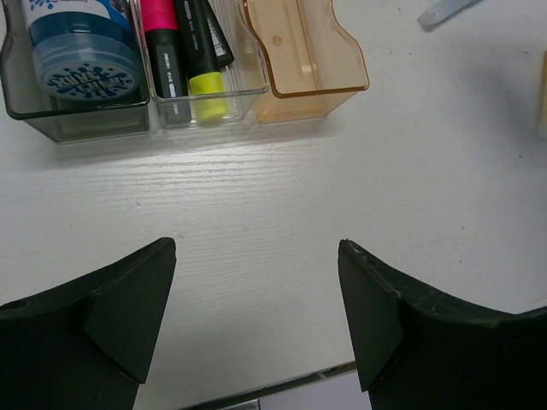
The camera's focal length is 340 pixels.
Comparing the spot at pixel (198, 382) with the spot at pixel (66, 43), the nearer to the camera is the spot at pixel (66, 43).
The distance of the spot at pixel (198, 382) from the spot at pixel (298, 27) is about 32.7 centimetres.
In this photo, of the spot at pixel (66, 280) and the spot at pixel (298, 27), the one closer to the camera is the spot at pixel (66, 280).
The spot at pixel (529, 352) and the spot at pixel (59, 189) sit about 28.5 centimetres from each other.
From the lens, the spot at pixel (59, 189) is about 25.2 centimetres away.
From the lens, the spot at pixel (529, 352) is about 4.4 centimetres away.
